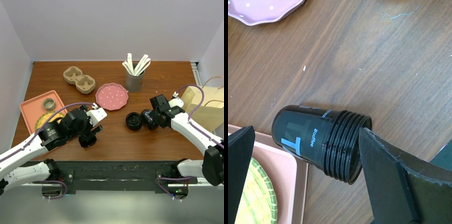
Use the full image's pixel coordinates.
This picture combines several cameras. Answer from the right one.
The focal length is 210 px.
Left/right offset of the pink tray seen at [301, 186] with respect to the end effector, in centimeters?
Left: 1.6 cm
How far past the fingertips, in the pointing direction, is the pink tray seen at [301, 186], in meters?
0.032 m
